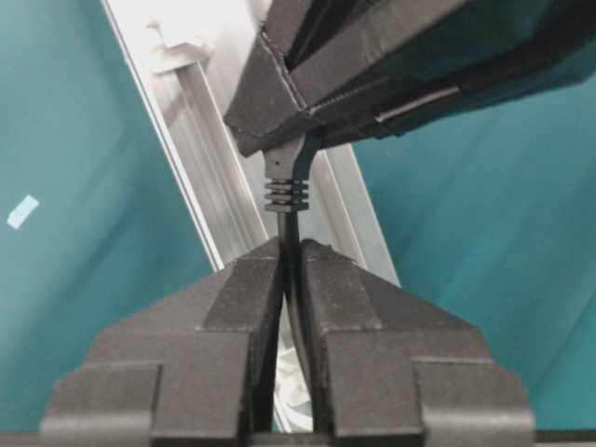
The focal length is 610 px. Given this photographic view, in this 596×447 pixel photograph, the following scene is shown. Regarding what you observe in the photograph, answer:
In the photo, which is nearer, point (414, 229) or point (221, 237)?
point (221, 237)

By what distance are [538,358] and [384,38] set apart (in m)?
0.220

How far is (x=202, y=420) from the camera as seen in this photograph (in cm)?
7.8

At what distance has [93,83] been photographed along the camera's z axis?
211mm

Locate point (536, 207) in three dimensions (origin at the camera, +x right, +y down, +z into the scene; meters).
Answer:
(0.108, -0.011, 0.269)

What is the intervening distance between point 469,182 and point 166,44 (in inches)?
5.56

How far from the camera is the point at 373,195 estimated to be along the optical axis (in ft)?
0.809

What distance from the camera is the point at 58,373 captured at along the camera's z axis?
0.218 m

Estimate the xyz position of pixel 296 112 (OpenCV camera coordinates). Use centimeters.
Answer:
(0.0, -2.5, 12.6)

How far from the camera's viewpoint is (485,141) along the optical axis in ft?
0.847

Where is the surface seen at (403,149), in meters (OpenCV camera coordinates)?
(0.045, -0.034, 0.248)

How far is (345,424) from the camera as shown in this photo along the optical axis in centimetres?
7.5

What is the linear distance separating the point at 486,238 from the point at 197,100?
0.141 metres

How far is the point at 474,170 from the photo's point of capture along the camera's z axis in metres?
0.258

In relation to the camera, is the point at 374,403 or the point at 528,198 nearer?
the point at 374,403

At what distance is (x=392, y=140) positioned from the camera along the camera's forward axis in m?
0.246

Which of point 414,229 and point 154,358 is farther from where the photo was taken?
point 414,229

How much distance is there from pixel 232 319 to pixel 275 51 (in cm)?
5.9

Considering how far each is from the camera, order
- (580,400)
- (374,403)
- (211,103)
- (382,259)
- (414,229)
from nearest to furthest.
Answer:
1. (374,403)
2. (211,103)
3. (382,259)
4. (414,229)
5. (580,400)

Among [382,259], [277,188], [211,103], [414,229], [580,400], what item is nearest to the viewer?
[277,188]

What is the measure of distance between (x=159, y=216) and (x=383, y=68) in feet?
0.435

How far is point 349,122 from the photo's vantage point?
135 mm

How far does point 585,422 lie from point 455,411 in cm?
25.5
